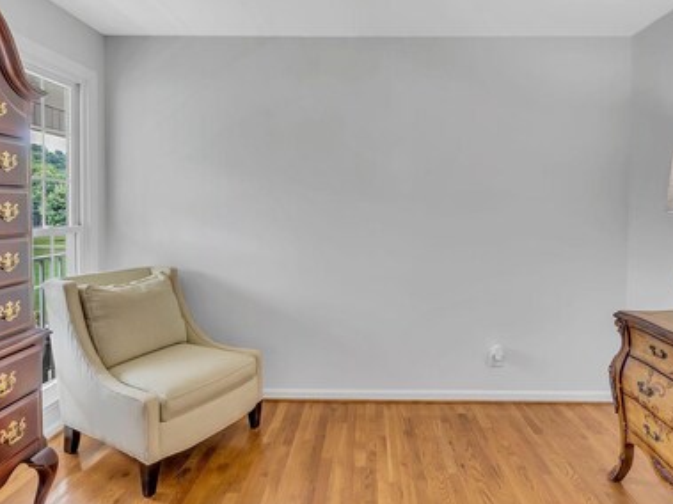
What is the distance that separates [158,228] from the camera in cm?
292

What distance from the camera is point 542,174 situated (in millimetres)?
2744

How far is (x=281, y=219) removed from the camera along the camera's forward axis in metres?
2.86

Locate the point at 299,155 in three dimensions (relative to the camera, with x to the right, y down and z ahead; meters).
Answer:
(-0.23, -0.63, 2.81)

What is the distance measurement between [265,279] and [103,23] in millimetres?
1844

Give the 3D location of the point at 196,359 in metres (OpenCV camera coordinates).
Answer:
(-0.73, 0.55, 2.40)

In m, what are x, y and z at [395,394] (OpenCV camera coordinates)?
(0.39, 0.91, 2.94)

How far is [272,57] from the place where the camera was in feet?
9.02

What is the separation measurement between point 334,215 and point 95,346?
1480 mm

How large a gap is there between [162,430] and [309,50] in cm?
225

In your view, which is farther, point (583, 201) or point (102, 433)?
point (583, 201)

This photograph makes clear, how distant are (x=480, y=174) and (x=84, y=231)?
253 cm

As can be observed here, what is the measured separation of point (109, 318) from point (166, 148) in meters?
1.16

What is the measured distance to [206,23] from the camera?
101 inches

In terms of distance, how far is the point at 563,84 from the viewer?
105 inches

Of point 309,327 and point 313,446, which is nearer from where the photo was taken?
point 313,446

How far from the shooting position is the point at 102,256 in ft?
9.63

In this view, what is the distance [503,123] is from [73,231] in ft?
9.05

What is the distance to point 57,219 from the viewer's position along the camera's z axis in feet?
8.88

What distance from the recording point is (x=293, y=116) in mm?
2783
